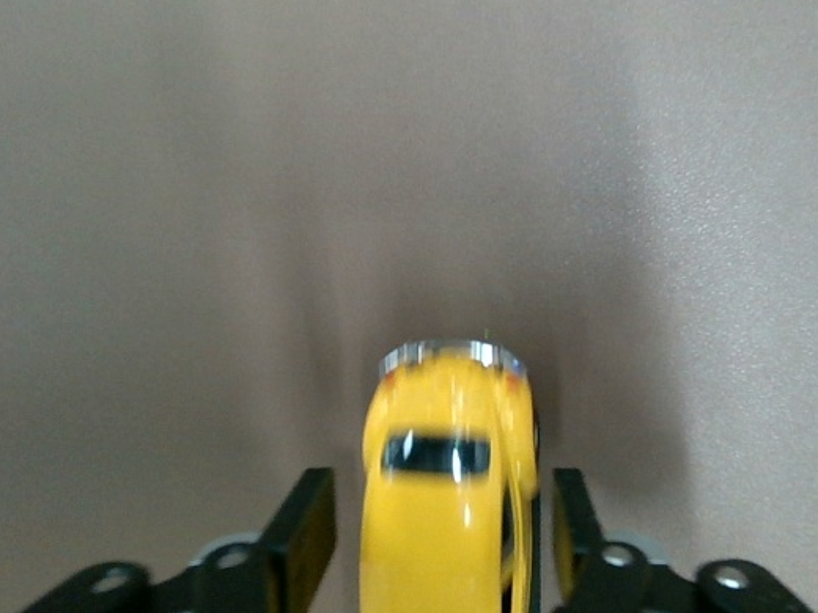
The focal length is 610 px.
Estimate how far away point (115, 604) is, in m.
0.100
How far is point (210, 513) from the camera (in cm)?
18.4
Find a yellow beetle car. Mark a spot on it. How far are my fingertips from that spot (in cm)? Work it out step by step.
Where the fingertips would meet: at (441, 496), depth: about 16.4 cm
Yellow beetle car: at (449, 541), depth: about 12.8 cm
Forward = object depth - fingertip depth = 12.8 - 16.4 = -3.6 cm
Right of the fingertips: about 0.4 cm
Down from the fingertips: about -0.4 cm
Distance = sqrt(forward^2 + right^2 + down^2) = sqrt((-3.6)^2 + 0.4^2 + (-0.4)^2) = 3.6 cm
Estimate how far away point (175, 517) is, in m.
0.186
